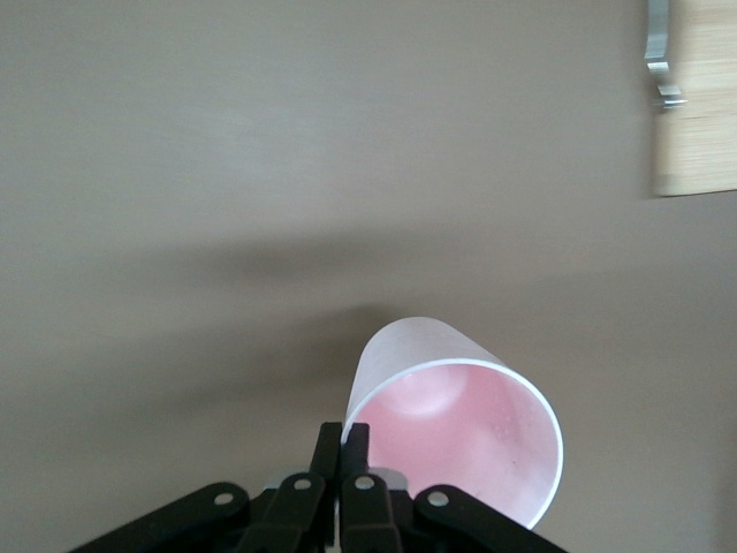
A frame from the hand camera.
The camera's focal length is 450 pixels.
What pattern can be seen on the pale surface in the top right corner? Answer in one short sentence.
It has fine, light wood-grain streaks.
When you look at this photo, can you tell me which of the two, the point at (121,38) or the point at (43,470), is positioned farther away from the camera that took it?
the point at (43,470)
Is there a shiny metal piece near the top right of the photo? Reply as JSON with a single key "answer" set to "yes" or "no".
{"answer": "yes"}
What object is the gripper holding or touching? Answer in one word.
Cup
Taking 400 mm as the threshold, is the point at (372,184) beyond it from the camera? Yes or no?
no
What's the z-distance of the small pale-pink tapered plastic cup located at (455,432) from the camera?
228 mm
